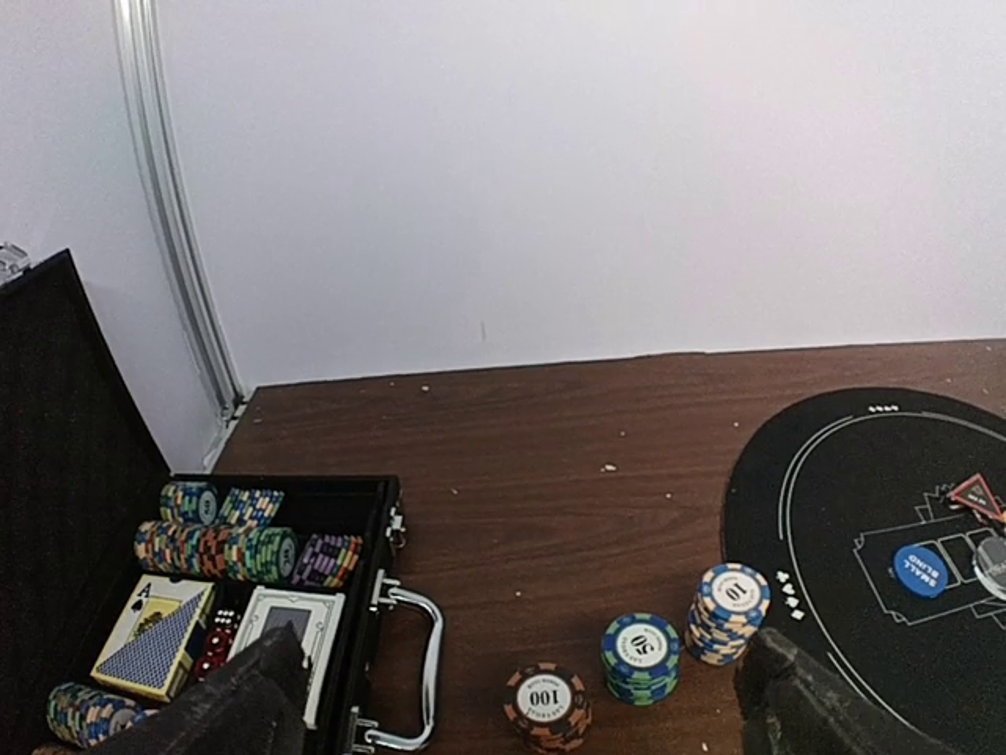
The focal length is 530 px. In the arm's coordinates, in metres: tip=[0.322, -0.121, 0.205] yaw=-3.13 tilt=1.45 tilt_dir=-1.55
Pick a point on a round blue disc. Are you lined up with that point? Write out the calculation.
Round blue disc: at (920, 570)
Going straight down, the gripper lands: below the image
Offset right in the image ~ 0.291 m
Offset up in the image ~ 0.138 m
Image right, in the arm's axes = (cos(yaw), sin(yaw)) = (cos(-3.13), sin(-3.13)) = (-1.000, -0.012)
Image up, in the arm's axes = (-sin(yaw), cos(yaw)) = (0.012, -1.000)
Move = offset right * image right + offset up * image up = 0.291 * (-1.000, -0.012) + 0.138 * (0.012, -1.000) = (-0.289, -0.141) m
Target = tip + move = (0.322, -0.121) + (-0.289, -0.141) = (0.033, -0.262) m
Distance to move = sqrt((-0.289)**2 + (-0.141)**2) = 0.322 m
Lined up (within 0.02 m)? 0.322 >= 0.02, so no
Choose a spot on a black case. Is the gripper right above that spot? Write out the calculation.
Black case: at (85, 471)
Going straight down, the gripper lands: below the image
Offset right in the image ~ -0.310 m
Offset up in the image ~ 0.160 m
Image right, in the arm's axes = (cos(yaw), sin(yaw)) = (cos(-3.13), sin(-3.13)) = (-1.000, -0.012)
Image up, in the arm's axes = (-sin(yaw), cos(yaw)) = (0.012, -1.000)
Move = offset right * image right + offset up * image up = -0.310 * (-1.000, -0.012) + 0.160 * (0.012, -1.000) = (0.312, -0.156) m
Target = tip + move = (0.322, -0.121) + (0.312, -0.156) = (0.634, -0.277) m
Distance to move = sqrt(0.312**2 + (-0.156)**2) = 0.349 m
Lined up (within 0.02 m)? 0.349 >= 0.02, so no
